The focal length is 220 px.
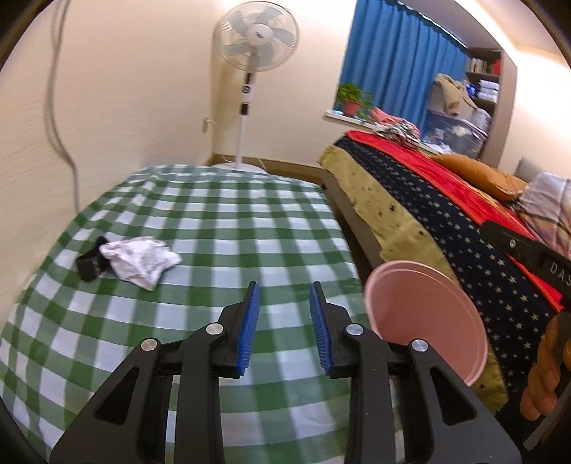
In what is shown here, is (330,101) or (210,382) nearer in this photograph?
(210,382)

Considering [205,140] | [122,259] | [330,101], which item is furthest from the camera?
[330,101]

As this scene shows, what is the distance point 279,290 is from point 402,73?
8.255ft

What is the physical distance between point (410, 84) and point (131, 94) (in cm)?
249.0

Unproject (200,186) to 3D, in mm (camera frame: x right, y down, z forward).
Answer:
(-181, -99, 435)

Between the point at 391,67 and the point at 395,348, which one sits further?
the point at 391,67

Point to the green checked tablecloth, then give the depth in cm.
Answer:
(228, 228), 33.0 cm

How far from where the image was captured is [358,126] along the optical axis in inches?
55.93

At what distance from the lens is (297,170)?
156.0 centimetres

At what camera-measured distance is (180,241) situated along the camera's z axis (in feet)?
0.94

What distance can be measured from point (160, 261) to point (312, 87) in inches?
57.10

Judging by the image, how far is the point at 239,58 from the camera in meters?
0.88

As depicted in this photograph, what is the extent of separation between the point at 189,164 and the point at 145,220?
2.506ft

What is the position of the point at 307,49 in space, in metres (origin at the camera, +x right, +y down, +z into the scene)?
(0.141, -1.194, 1.055)

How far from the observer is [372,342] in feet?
0.22

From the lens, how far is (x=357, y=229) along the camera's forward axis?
0.75 meters

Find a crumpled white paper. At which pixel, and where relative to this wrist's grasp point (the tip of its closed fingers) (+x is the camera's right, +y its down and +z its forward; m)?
[139, 259], offset (-0.166, -0.005, 0.078)

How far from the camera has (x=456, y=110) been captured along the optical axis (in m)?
1.40

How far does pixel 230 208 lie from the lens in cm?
38.8
